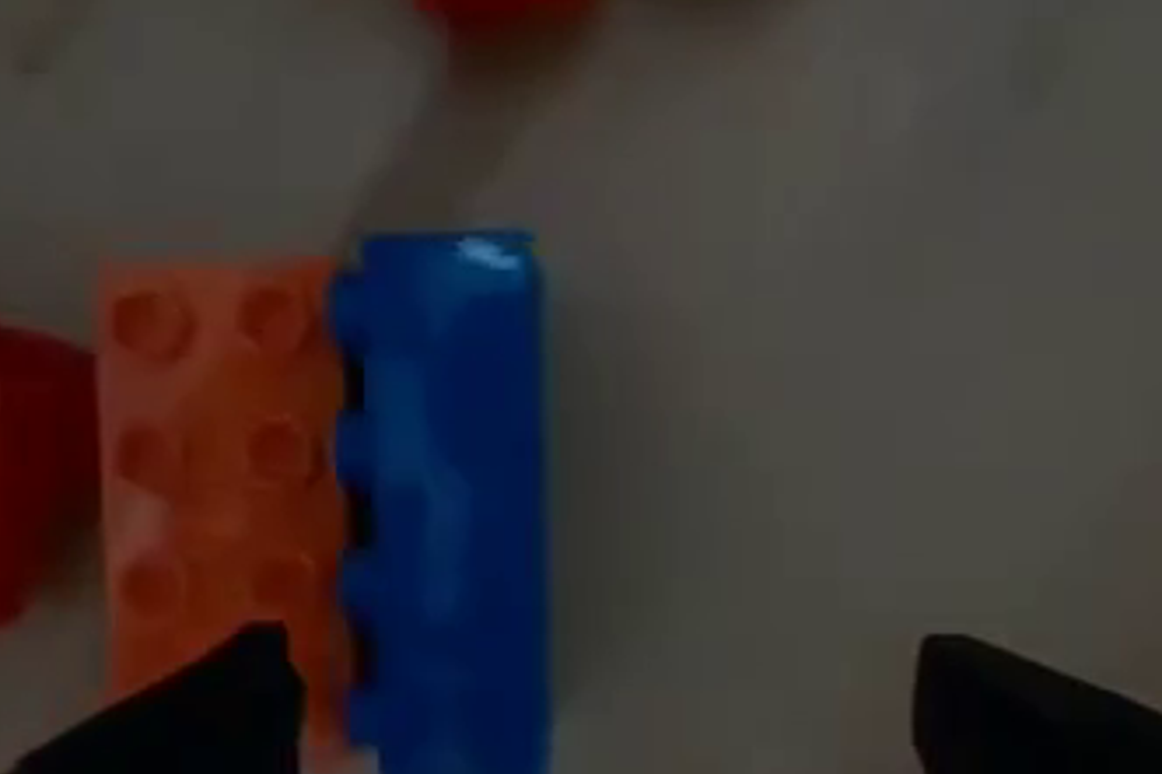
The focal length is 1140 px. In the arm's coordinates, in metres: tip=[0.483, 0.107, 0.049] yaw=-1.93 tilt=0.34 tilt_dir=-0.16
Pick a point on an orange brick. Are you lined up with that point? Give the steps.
Orange brick: at (218, 488)
Where the gripper would land: (612, 607)
Offset right in the picture ≈ -0.046 m
Offset up in the picture ≈ 0.017 m
Picture right, in the arm's axes = (cos(yaw), sin(yaw)) = (cos(-1.93), sin(-1.93)) = (-0.352, -0.936)
Picture up, in the arm's axes = (-sin(yaw), cos(yaw)) = (0.936, -0.352)
Move = offset right * picture right + offset up * picture up = -0.046 * (-0.352, -0.936) + 0.017 * (0.936, -0.352) = (0.032, 0.037) m
Target = tip + move = (0.483, 0.107) + (0.032, 0.037) = (0.515, 0.144) m
Length of the move = sqrt(0.032^2 + 0.037^2) = 0.049 m
Lined up (within 0.02 m)? 0.049 >= 0.02, so no
